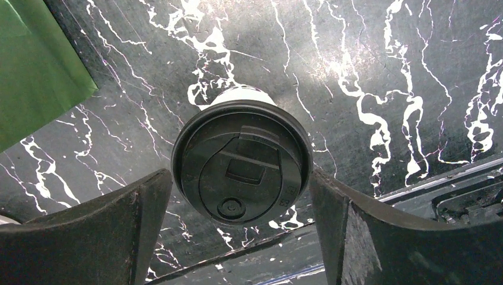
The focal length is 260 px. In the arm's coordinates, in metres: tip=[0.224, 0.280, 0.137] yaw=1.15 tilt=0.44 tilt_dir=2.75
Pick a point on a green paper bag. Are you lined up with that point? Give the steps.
Green paper bag: at (46, 80)
Going straight down, the gripper lands at: (238, 175)
Error right in the picture: about -0.141 m
Error up in the picture: about 0.044 m
Picture right, in the arm's axes = (cos(yaw), sin(yaw)) = (cos(1.15), sin(1.15)) = (0.408, 0.913)
Picture up, in the arm's axes = (-sin(yaw), cos(yaw)) = (-0.913, 0.408)
Move = error right * picture right + error up * picture up = -0.141 * (0.408, 0.913) + 0.044 * (-0.913, 0.408) = (-0.098, -0.111) m
Goal = tip + move = (0.224, 0.280) + (-0.098, -0.111) = (0.126, 0.169) m
Distance to move = sqrt((-0.098)^2 + (-0.111)^2) = 0.148 m
Lined up (within 0.02 m)? 0.148 >= 0.02, so no
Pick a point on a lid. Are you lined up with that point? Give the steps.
Lid: at (241, 160)
Going straight down, the gripper lands at: (238, 175)
Error right in the picture: about 0.002 m
Error up in the picture: about 0.010 m
Picture right, in the arm's axes = (cos(yaw), sin(yaw)) = (cos(1.15), sin(1.15)) = (0.408, 0.913)
Picture up, in the arm's axes = (-sin(yaw), cos(yaw)) = (-0.913, 0.408)
Move = error right * picture right + error up * picture up = 0.002 * (0.408, 0.913) + 0.010 * (-0.913, 0.408) = (-0.008, 0.006) m
Goal = tip + move = (0.224, 0.280) + (-0.008, 0.006) = (0.216, 0.286) m
Distance to move = sqrt((-0.008)^2 + 0.006^2) = 0.010 m
Lined up (within 0.02 m)? 0.010 < 0.02, so yes
